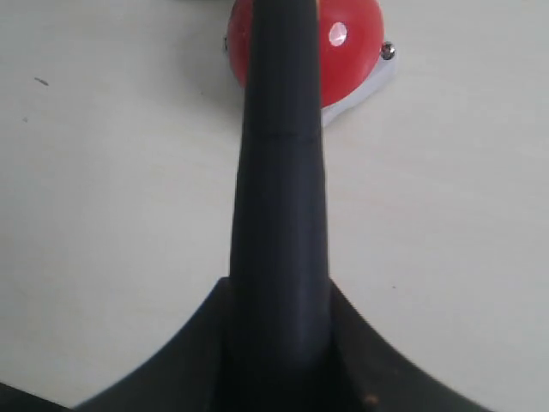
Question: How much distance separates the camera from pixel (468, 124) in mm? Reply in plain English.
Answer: Somewhere near 260 mm.

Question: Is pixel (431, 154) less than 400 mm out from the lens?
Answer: yes

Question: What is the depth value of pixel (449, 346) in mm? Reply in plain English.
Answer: Estimated at 241 mm.

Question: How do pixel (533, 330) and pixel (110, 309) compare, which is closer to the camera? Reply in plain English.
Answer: Should be pixel (533, 330).

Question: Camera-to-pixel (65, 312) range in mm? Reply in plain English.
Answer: The depth is 293 mm.

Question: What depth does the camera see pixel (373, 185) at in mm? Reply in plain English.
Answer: It's roughly 265 mm from the lens.

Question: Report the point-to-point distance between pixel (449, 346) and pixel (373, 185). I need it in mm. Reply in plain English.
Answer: Looks like 101 mm.

